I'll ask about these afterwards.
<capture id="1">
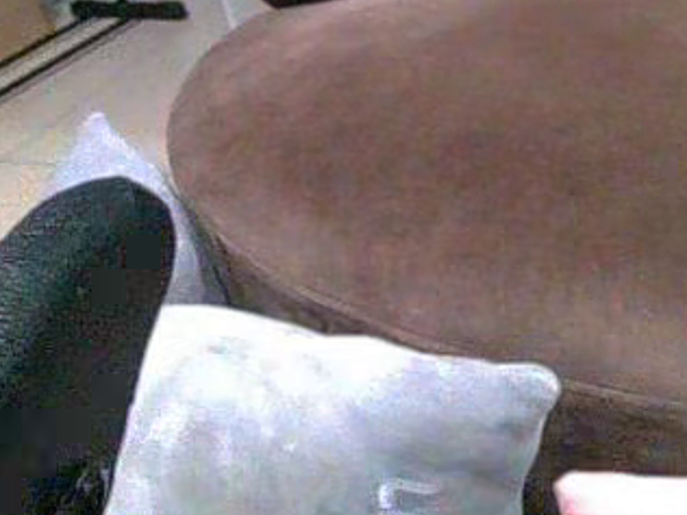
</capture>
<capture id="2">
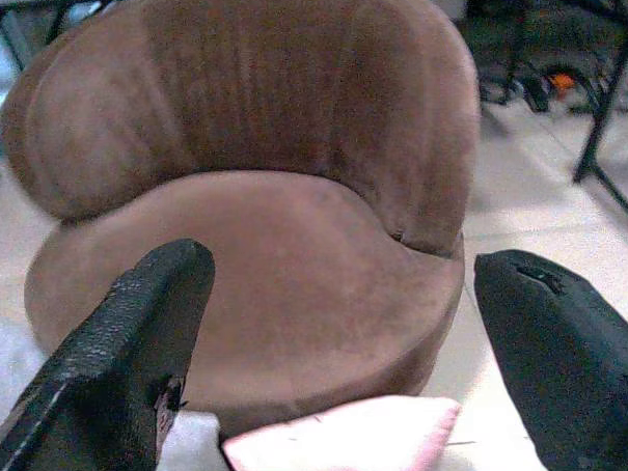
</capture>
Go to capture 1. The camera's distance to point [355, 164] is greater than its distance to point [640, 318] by 0.124 m.
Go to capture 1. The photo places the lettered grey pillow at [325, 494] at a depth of 0.350 m.
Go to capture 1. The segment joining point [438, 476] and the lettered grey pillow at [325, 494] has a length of 0.045 m.
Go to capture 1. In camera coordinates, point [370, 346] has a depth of 0.378 m.
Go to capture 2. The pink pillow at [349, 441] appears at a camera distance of 0.481 m.
